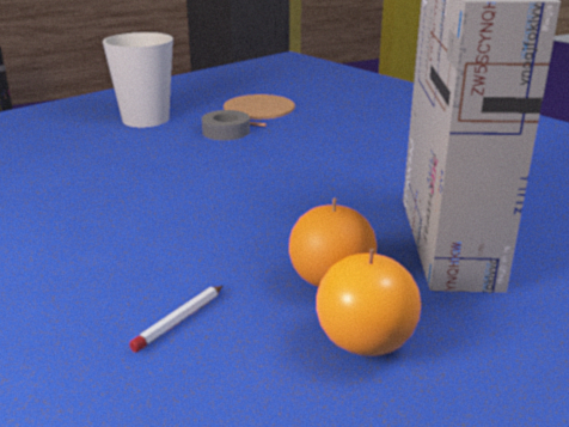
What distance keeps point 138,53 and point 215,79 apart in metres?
0.26

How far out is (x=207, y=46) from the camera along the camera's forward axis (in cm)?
212.6

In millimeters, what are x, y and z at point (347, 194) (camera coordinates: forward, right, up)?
(625, 62, 19)

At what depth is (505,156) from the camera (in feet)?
1.39

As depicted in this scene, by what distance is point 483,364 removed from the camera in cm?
40.6

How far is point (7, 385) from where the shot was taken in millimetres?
387

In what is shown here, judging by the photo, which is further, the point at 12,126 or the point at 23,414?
the point at 12,126

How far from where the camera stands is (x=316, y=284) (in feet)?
1.52

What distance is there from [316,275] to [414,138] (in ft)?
0.57

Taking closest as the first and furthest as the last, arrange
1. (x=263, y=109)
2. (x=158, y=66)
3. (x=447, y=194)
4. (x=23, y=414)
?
1. (x=23, y=414)
2. (x=447, y=194)
3. (x=158, y=66)
4. (x=263, y=109)

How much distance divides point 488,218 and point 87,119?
57.1 cm

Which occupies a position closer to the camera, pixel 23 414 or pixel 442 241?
pixel 23 414

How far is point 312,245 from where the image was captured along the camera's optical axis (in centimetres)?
44.8

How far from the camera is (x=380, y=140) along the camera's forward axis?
75.7cm

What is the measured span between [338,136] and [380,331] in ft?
1.38

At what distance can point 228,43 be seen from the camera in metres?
2.03

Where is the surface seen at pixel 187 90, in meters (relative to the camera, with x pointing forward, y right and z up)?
(0.944, -0.148, 0.187)
